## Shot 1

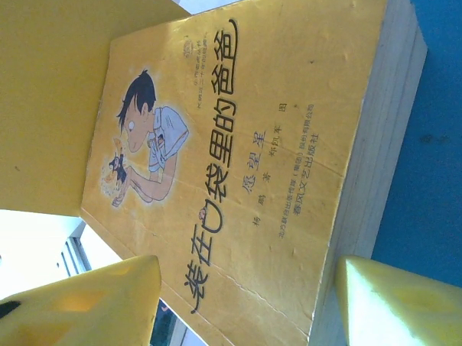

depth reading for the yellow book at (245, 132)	121 mm
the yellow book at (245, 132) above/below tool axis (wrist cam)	up: 29 mm
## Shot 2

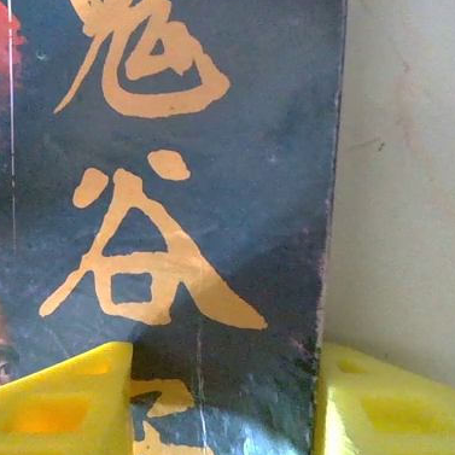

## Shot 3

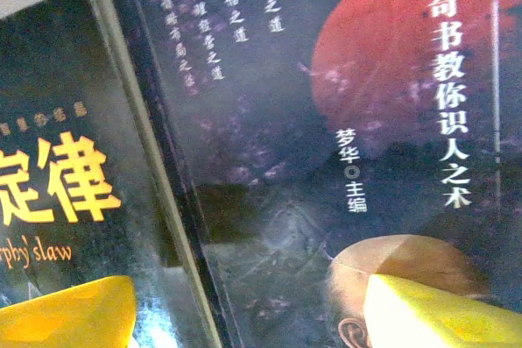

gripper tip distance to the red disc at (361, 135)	51 mm
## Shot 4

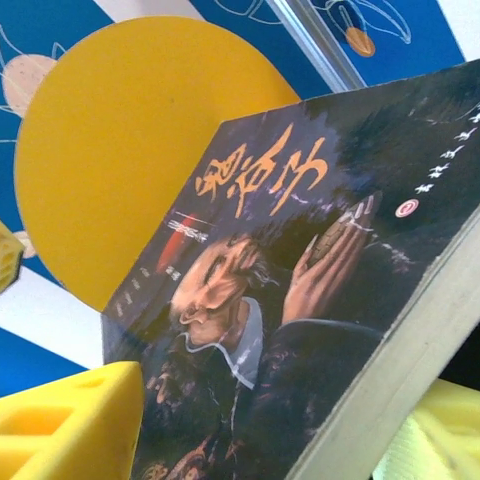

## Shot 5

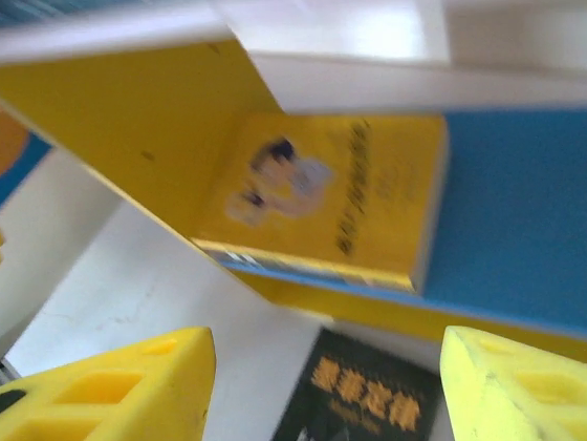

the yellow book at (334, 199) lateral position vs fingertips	right: 7 mm
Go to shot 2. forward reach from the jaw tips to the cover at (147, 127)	16 mm
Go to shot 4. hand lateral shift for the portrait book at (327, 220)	right: 20 mm
